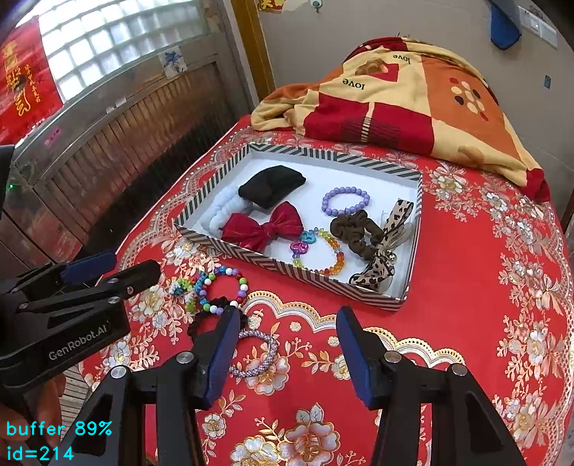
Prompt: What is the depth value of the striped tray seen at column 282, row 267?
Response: 260 mm

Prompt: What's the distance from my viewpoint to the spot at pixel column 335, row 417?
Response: 171 mm

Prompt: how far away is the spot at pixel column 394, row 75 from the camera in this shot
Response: 442 mm

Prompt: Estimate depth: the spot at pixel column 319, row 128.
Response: 459 mm

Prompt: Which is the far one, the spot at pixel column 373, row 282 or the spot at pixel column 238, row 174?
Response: the spot at pixel column 238, row 174

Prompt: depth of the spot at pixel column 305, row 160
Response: 415 mm

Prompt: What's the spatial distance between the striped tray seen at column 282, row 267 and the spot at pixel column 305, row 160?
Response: 234 mm

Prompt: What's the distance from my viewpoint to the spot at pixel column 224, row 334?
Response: 92 mm

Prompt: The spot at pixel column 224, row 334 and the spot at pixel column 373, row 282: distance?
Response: 159 mm

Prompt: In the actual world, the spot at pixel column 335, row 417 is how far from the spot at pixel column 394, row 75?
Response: 672 mm

